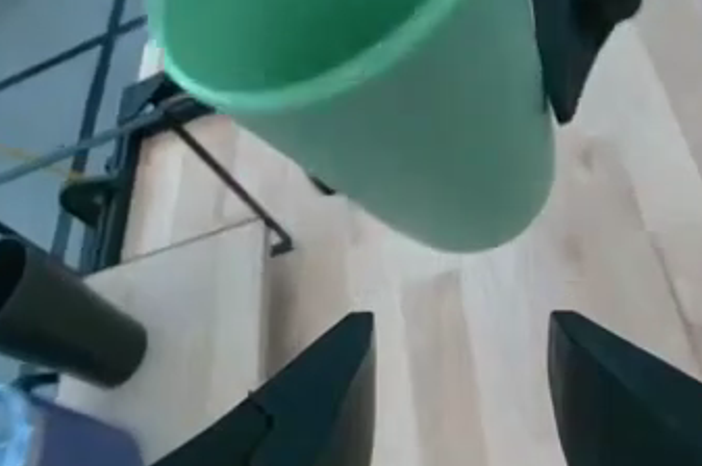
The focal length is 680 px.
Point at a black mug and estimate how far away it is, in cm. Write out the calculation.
Location: (26, 308)
Edge pixels: (32, 363), (64, 266)
Span in pixels = √((64 − 32)² + (363 − 266)²) = 102 px
Physical span ≈ 7.0 cm
Depth = focal length × physical span ÷ span in pixels = 680 × 7.0 ÷ 102 = 46.7 cm
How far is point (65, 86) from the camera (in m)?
2.63
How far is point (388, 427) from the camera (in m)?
0.47
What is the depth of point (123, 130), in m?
0.76
